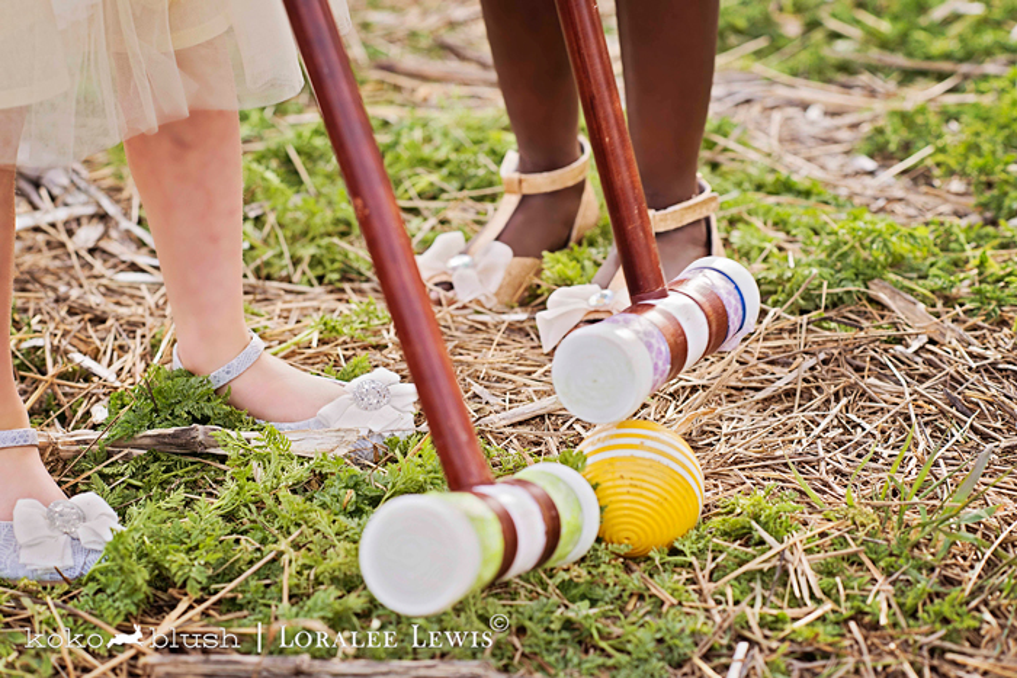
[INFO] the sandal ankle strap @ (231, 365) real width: 0.4 inches.
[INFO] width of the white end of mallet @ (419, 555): 2.2 inches.
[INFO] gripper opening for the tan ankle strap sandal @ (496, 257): 2.1 inches.
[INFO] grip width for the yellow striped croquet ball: 2.8 inches.
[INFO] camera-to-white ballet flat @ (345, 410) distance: 32.8 inches.
